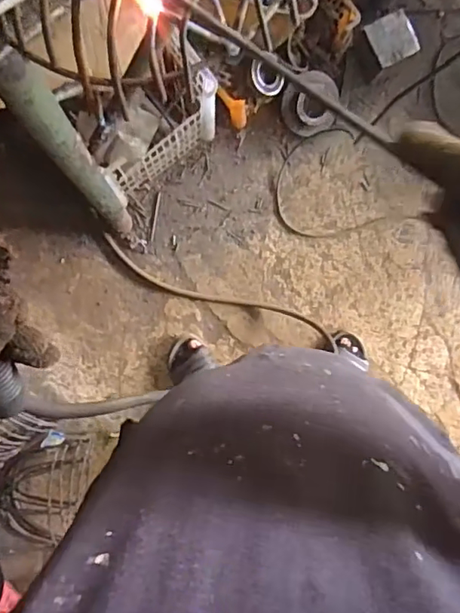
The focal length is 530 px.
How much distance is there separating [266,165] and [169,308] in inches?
16.07

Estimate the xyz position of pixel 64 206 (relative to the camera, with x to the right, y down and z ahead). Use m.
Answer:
(-0.381, -0.228, 1.239)

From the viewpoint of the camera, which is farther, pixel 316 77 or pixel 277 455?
pixel 316 77

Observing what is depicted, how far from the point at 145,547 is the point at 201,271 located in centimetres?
105.6

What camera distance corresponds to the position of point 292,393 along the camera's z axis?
0.321 meters

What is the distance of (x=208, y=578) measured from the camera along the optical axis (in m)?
0.209

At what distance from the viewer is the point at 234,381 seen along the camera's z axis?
0.350m

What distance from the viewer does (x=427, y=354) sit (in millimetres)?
1298

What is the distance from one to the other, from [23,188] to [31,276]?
0.199 m

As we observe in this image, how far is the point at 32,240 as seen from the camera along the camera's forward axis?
1.248 metres

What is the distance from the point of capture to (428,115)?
1.269 m

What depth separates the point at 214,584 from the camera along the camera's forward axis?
0.677 ft

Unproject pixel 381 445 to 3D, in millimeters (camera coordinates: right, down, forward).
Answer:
(82, 76, 289)

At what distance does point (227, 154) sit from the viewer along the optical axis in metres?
1.269

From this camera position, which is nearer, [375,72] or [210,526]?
[210,526]

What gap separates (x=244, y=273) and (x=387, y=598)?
1095mm

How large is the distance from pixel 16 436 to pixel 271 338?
613 mm

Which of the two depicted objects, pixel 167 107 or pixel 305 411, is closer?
pixel 305 411

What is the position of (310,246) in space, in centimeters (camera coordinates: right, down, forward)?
(19.1, -14.1, 128.6)

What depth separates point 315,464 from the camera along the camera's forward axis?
26.1 cm

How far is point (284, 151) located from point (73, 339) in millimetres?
666

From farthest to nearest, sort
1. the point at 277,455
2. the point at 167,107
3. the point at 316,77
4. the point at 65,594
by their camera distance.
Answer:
the point at 316,77
the point at 167,107
the point at 277,455
the point at 65,594

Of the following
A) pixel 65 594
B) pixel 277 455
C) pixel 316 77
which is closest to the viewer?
pixel 65 594
